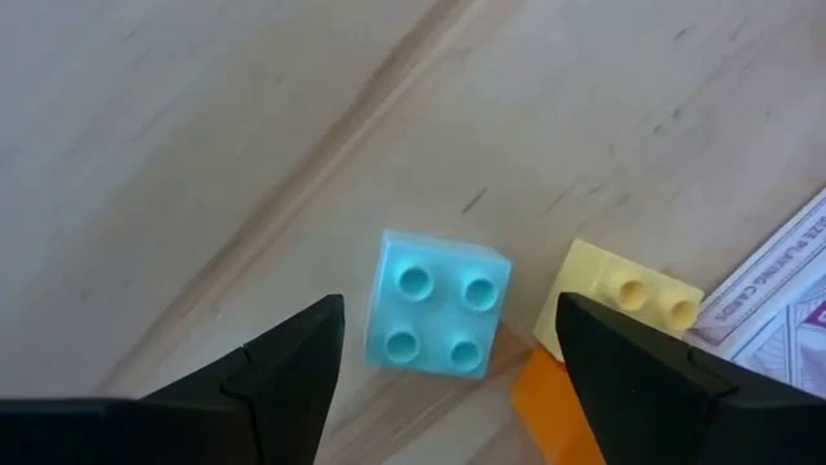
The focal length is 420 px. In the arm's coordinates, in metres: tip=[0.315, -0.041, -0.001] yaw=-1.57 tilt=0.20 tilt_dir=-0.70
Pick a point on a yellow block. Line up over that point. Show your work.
Yellow block: pixel (600, 275)
Where the gripper would land: (455, 309)
Error right in the picture: about 0.037 m
Error up in the picture: about 0.009 m
Picture right, in the arm's axes = (cos(yaw), sin(yaw)) = (cos(-1.57), sin(-1.57)) = (0.001, -1.000)
Picture up, in the arm's axes = (-sin(yaw), cos(yaw)) = (1.000, 0.001)
Move = error right * picture right + error up * picture up = 0.037 * (0.001, -1.000) + 0.009 * (1.000, 0.001) = (0.009, -0.037) m
New position = tip + move = (0.315, -0.041) + (0.009, -0.037) = (0.324, -0.078) m
Distance to move = sqrt(0.009^2 + (-0.037)^2) = 0.038 m
Lined up already (within 0.02 m)? 0.038 >= 0.02, so no
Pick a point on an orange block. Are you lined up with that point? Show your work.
Orange block: pixel (543, 395)
Where the gripper would land: (455, 309)
Error right in the picture: about 0.023 m
Error up in the picture: about -0.024 m
Picture right, in the arm's axes = (cos(yaw), sin(yaw)) = (cos(-1.57), sin(-1.57)) = (0.001, -1.000)
Picture up, in the arm's axes = (-sin(yaw), cos(yaw)) = (1.000, 0.001)
Move = error right * picture right + error up * picture up = 0.023 * (0.001, -1.000) + (-0.024) * (1.000, 0.001) = (-0.024, -0.023) m
New position = tip + move = (0.315, -0.041) + (-0.024, -0.023) = (0.291, -0.064) m
Distance to move = sqrt((-0.024)^2 + (-0.023)^2) = 0.033 m
Lined up (within 0.02 m)? 0.033 >= 0.02, so no
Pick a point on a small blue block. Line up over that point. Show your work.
Small blue block: pixel (440, 284)
Where the gripper would land: (455, 309)
Error right in the picture: about -0.005 m
Error up in the picture: about 0.009 m
Picture right, in the arm's axes = (cos(yaw), sin(yaw)) = (cos(-1.57), sin(-1.57)) = (0.001, -1.000)
Picture up, in the arm's axes = (-sin(yaw), cos(yaw)) = (1.000, 0.001)
Move = error right * picture right + error up * picture up = -0.005 * (0.001, -1.000) + 0.009 * (1.000, 0.001) = (0.009, 0.005) m
New position = tip + move = (0.315, -0.041) + (0.009, 0.005) = (0.324, -0.036) m
Distance to move = sqrt(0.009^2 + 0.005^2) = 0.010 m
Lined up already (within 0.02 m)? 0.010 < 0.02, so yes
